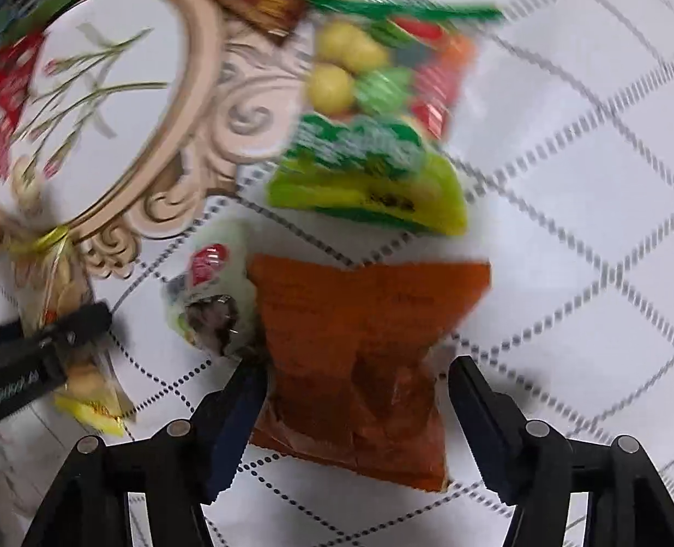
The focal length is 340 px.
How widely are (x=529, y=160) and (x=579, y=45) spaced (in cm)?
6.1

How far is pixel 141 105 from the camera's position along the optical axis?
119 mm

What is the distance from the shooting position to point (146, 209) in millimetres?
131

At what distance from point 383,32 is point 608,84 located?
94 mm

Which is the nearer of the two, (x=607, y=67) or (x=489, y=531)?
(x=607, y=67)

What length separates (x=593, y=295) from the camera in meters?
0.10

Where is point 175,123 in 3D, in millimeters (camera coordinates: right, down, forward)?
(-68, -62, 119)

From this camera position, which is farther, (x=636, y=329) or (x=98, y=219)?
(x=98, y=219)

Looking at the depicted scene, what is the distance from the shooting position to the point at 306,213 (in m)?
0.12

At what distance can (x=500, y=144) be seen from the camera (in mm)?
103

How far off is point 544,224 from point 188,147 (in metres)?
0.14

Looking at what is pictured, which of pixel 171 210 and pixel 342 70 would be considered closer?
pixel 342 70

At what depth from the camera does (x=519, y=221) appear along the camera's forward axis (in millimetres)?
106

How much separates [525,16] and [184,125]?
147 mm

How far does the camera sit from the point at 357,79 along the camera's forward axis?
0.339 ft

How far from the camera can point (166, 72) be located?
0.11 meters

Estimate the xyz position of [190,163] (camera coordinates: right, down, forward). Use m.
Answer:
(-0.060, -0.045, 0.123)
